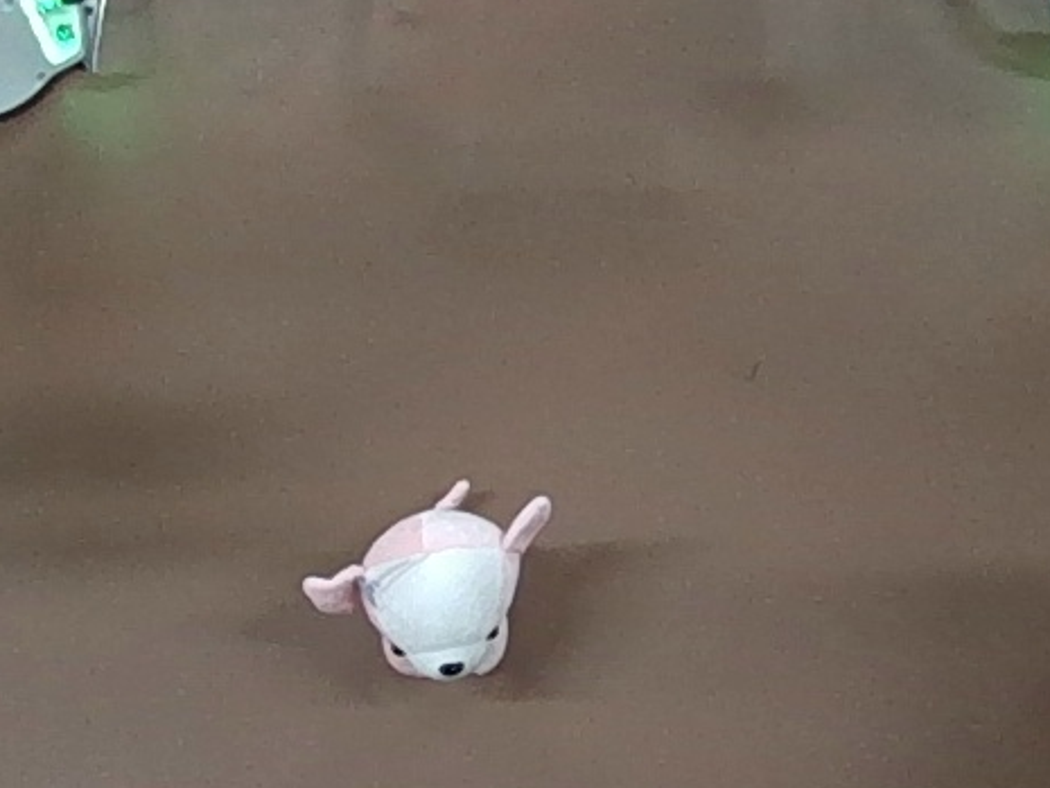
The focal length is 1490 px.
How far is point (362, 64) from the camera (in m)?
1.30
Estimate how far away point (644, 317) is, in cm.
121.3
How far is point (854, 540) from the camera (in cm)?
114.4
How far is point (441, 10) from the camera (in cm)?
131.1
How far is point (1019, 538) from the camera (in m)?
1.14
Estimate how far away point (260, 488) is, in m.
1.17
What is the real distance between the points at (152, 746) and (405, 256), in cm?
45.0
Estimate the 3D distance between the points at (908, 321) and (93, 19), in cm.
77.0
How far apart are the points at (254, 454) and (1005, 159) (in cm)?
67.8
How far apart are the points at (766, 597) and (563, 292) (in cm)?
30.9
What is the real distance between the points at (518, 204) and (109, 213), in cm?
34.5
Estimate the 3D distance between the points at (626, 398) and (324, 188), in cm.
32.4
